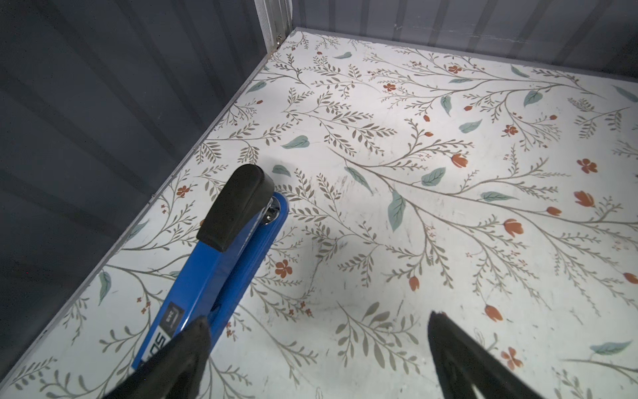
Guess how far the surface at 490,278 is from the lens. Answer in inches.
~6.9 inches.
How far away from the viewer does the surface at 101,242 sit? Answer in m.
~0.253 metres.
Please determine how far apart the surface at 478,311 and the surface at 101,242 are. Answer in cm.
~37.6 centimetres.
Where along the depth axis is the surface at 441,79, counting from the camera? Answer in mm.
~290 millimetres.
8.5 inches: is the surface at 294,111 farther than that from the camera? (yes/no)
Yes.
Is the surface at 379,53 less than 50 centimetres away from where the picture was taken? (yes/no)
Yes.
